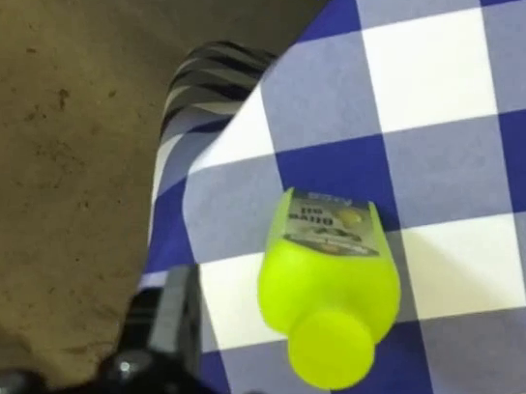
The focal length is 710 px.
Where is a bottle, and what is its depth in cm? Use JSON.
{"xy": [329, 277], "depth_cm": 18.8}
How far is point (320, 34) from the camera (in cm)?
26.9
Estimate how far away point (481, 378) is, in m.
0.300
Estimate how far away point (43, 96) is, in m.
1.090
